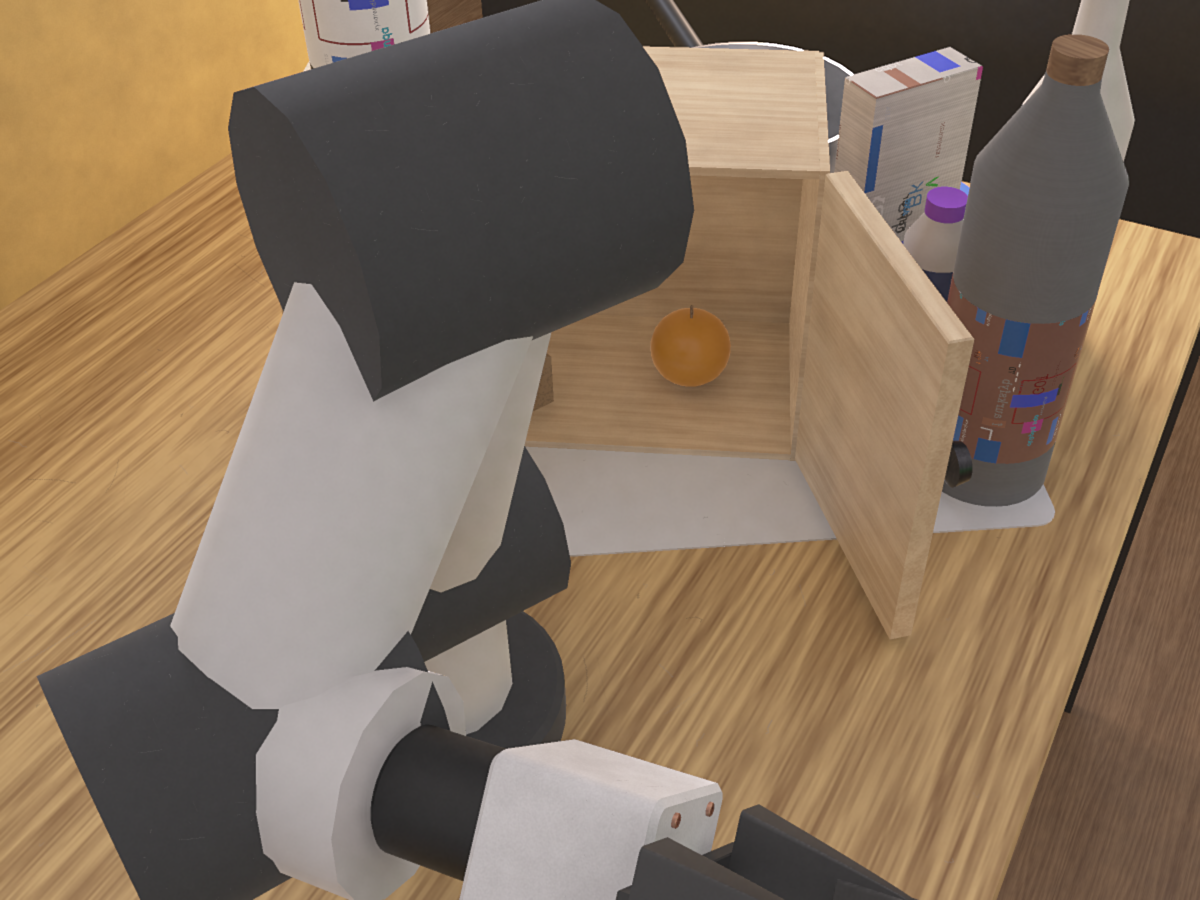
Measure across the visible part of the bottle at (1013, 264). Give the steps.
True size ≈ 8.5 cm
Opposite edges: (958, 249), (1098, 289)
Apparent size = √((1098 - 958)² + (289 - 249)²) = 146 px
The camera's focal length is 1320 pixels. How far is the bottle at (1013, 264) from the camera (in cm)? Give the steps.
Distance = focal length · true size / apparent size = 1320 · 8.5 / 146 = 76.8 cm
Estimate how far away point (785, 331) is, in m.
1.039
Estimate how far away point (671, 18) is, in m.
1.197
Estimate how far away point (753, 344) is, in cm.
102.8
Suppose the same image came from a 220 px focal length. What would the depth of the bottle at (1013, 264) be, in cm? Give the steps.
Distance = focal length · true size / apparent size = 220 · 8.5 / 146 = 12.8 cm
